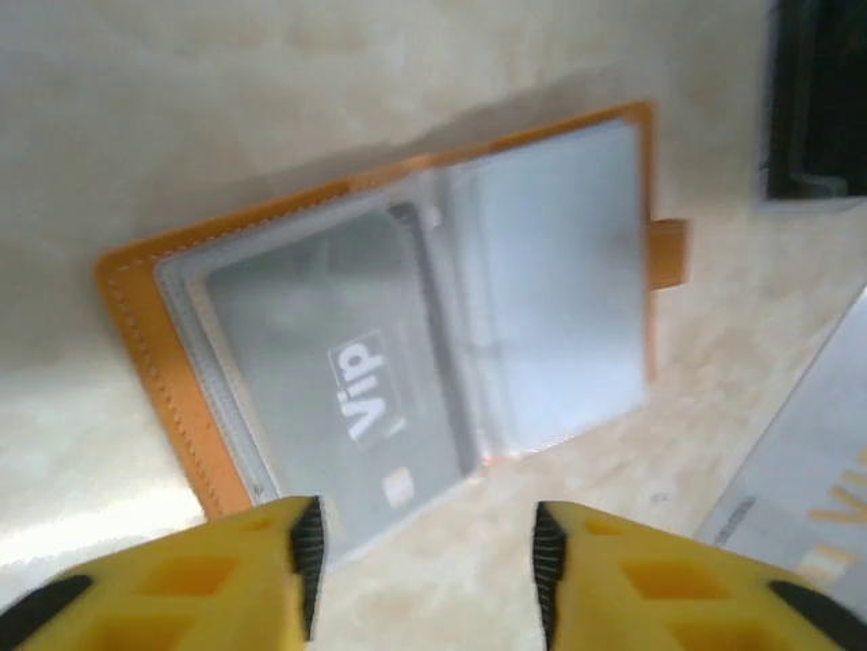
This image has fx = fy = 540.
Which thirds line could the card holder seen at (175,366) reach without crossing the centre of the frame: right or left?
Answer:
left
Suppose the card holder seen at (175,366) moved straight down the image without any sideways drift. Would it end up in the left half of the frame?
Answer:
yes
